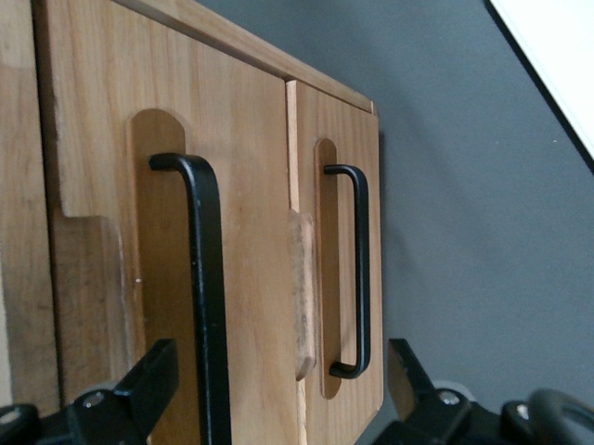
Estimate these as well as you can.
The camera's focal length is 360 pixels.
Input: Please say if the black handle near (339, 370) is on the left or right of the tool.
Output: right
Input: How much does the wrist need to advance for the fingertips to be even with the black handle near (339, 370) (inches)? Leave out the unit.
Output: 4.6
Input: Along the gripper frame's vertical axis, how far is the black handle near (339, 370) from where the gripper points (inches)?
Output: 3.1 down
